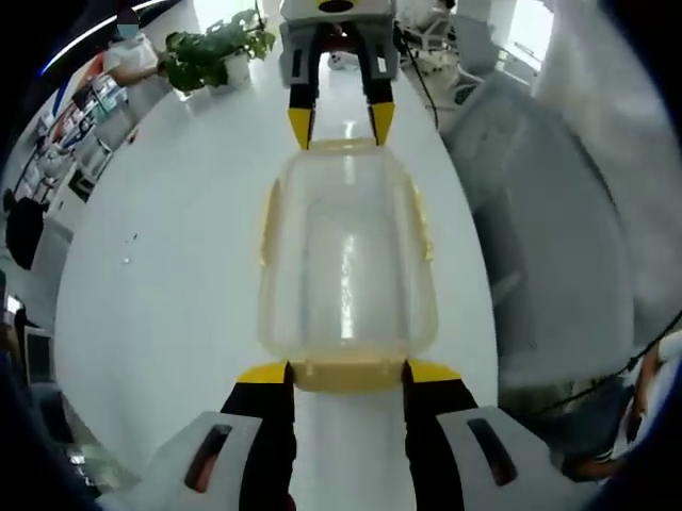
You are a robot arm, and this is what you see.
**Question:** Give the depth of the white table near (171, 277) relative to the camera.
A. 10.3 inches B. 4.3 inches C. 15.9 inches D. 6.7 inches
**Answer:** A

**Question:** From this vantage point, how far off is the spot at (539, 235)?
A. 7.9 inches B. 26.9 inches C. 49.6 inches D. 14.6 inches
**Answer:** A

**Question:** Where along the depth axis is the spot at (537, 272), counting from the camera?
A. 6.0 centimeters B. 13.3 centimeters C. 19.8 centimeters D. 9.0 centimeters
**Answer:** C

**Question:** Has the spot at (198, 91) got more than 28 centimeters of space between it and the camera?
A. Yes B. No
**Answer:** A

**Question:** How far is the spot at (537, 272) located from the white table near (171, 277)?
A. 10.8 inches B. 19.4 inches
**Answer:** B

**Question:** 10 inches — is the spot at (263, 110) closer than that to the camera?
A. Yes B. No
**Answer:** B

